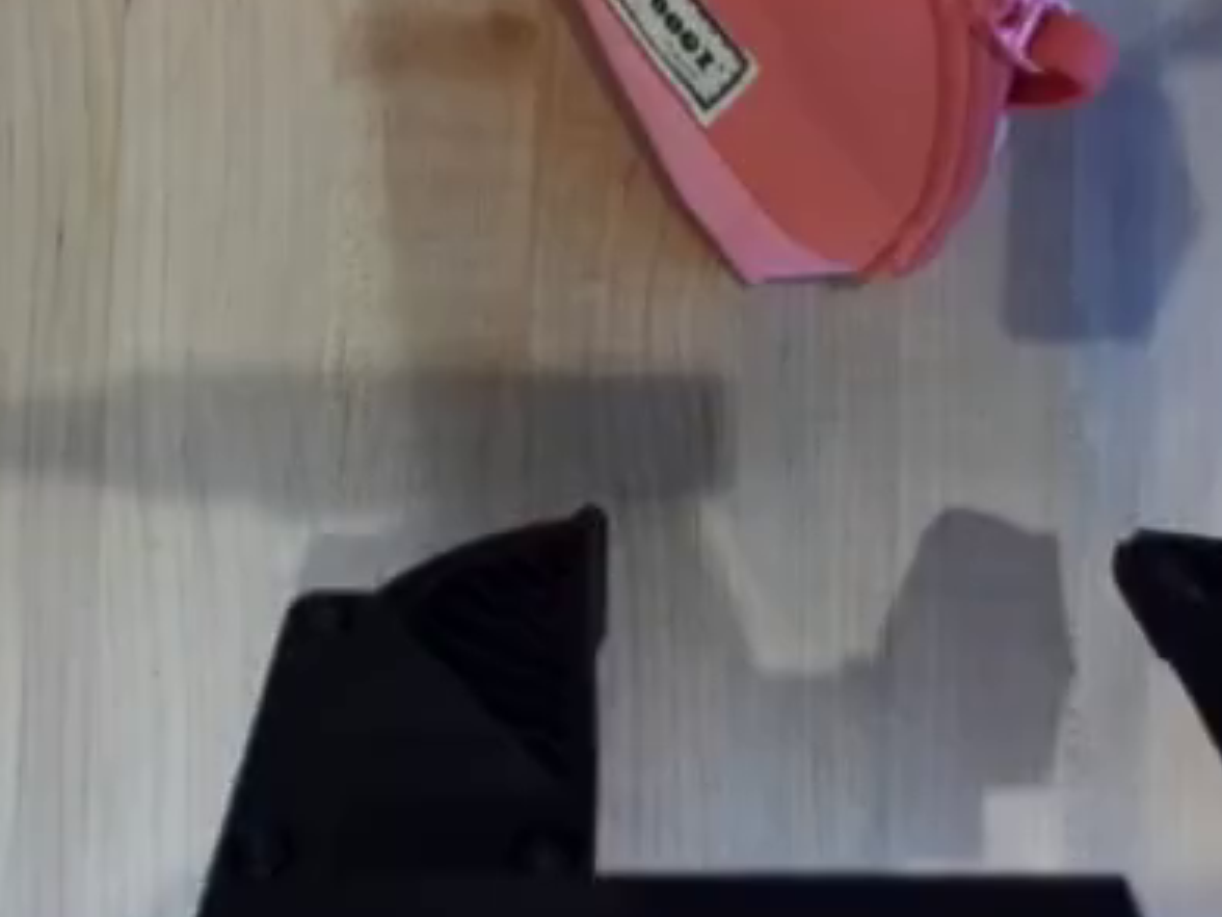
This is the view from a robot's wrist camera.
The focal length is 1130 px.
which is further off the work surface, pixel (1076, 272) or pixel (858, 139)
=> pixel (858, 139)
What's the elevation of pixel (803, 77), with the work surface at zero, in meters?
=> 0.053
